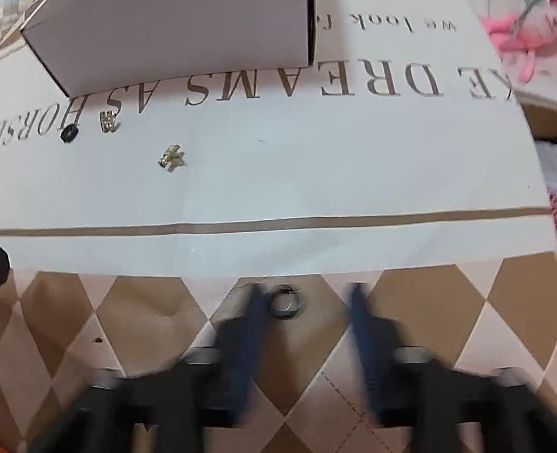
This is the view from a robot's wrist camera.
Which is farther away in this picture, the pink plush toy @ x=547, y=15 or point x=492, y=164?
The pink plush toy @ x=547, y=15
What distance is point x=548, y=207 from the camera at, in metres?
Around 0.130 metres
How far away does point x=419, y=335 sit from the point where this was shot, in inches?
Around 4.7 inches
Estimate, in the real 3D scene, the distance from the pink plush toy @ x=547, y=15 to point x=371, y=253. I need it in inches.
Around 29.6 inches
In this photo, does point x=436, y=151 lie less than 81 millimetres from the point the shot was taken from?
No
